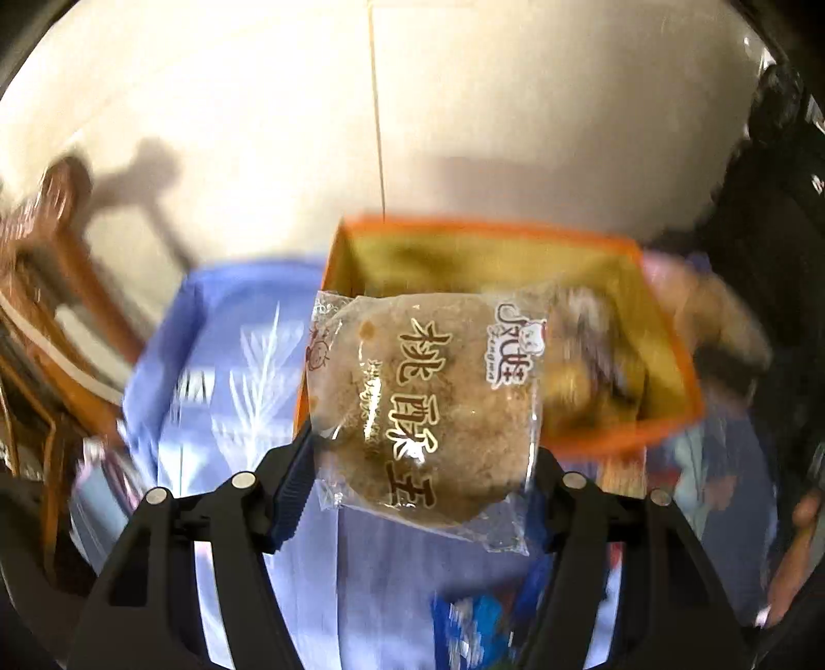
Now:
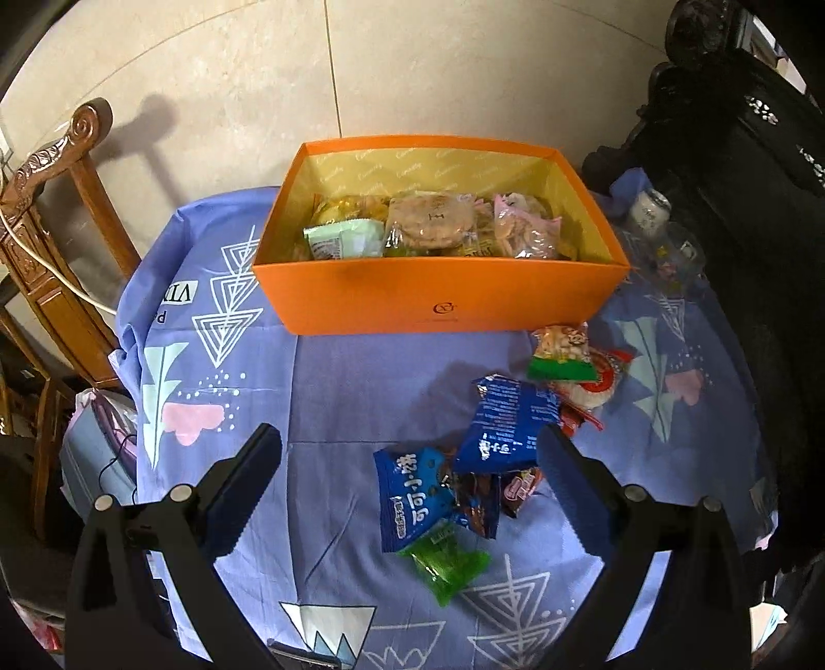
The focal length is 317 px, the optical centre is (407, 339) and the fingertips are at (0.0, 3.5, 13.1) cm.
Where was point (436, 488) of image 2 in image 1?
[493, 639]
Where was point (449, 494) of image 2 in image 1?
[506, 641]
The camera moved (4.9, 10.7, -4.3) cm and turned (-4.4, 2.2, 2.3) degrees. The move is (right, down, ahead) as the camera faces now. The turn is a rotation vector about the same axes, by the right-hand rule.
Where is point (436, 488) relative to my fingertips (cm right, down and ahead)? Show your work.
In image 1: (493, 639)
Lens distortion: too large to triangulate
Estimated depth: about 22.5 cm
Right of the camera: about 2.2 cm
Down from the camera: about 11.6 cm
From the fingertips = (right, down, depth) - fingertips = (2.2, 11.6, 22.5) - (0.0, 3.5, 13.1) = (2.2, 8.1, 9.4) cm
Would closing now pinch that exact spot? no
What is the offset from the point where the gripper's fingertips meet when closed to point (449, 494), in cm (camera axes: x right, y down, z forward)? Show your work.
In image 1: (506, 641)
Lens distortion: too large to triangulate
Estimated depth: about 21.9 cm
Right of the camera: about 3.2 cm
Down from the camera: about 11.8 cm
From the fingertips = (right, down, depth) - fingertips = (3.2, 11.8, 21.9) - (0.0, 3.5, 13.1) = (3.2, 8.3, 8.8) cm
Would closing now pinch that exact spot? no
